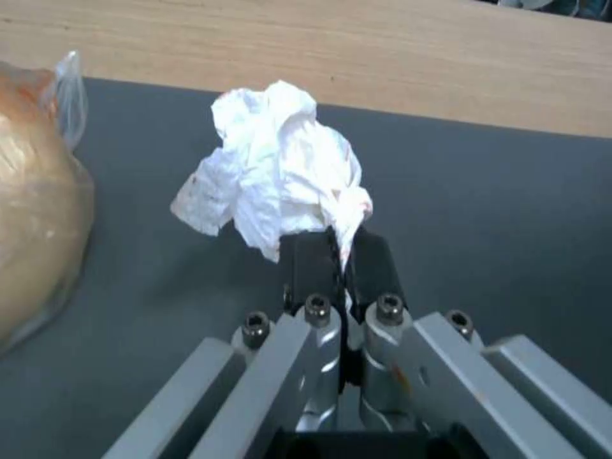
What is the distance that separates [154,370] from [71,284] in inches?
1.74

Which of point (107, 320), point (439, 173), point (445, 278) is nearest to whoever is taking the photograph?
point (107, 320)

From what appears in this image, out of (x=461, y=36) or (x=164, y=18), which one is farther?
(x=461, y=36)

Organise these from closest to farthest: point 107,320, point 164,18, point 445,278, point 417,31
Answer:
point 107,320, point 445,278, point 164,18, point 417,31

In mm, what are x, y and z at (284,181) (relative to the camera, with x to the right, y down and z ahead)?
(-9, -15, 128)

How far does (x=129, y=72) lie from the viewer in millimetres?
200

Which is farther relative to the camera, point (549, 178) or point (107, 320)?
point (549, 178)

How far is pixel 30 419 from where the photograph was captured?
0.304 feet

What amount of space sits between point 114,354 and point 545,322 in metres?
0.182

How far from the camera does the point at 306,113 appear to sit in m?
0.132

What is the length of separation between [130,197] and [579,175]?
28.3cm

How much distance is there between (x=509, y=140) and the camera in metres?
0.228

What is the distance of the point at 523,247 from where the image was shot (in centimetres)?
16.8

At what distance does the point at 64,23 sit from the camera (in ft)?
0.728

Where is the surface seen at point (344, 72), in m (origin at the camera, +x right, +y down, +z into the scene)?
(0.030, -0.094, 0.249)

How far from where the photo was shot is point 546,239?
17.5 cm

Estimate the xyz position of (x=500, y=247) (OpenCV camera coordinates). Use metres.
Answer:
(0.105, 0.007, 0.166)

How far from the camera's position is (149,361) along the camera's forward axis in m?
0.107

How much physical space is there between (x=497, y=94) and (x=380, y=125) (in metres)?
0.139

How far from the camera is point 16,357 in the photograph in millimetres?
101

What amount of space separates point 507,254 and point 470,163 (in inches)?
2.33

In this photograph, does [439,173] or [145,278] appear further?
[439,173]

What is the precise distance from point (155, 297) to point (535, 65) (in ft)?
1.304
